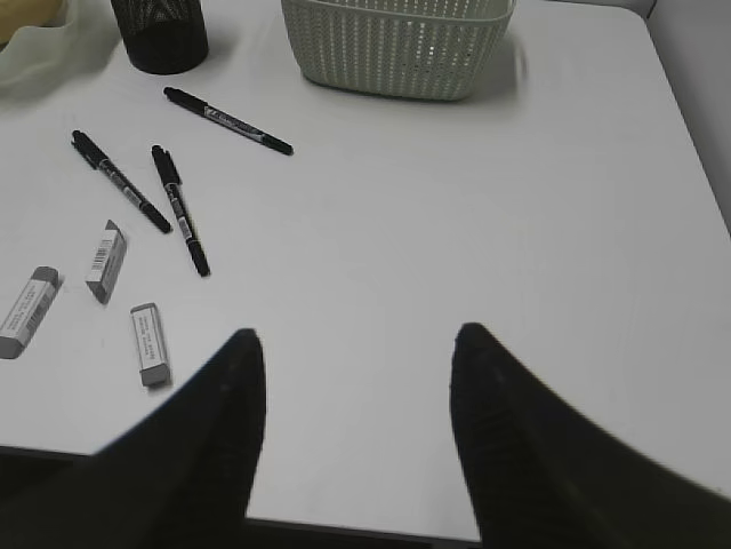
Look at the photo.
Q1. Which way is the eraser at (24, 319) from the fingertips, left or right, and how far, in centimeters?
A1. Left 21cm.

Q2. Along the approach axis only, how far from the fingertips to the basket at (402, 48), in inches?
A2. 16in.

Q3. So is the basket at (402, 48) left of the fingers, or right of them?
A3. Right.

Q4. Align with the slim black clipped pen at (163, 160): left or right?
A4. Left.

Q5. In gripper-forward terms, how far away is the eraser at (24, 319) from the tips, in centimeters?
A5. 22cm.

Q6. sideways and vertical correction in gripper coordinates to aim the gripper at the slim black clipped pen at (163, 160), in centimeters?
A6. Left 15cm / down 5cm.

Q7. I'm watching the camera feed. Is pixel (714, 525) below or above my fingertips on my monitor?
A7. Below.

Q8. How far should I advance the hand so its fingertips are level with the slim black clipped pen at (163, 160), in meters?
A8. 0.35m.

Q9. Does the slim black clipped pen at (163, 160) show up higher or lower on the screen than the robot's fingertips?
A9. Higher.

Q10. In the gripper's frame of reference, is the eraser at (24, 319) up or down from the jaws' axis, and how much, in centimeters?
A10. Down 11cm.

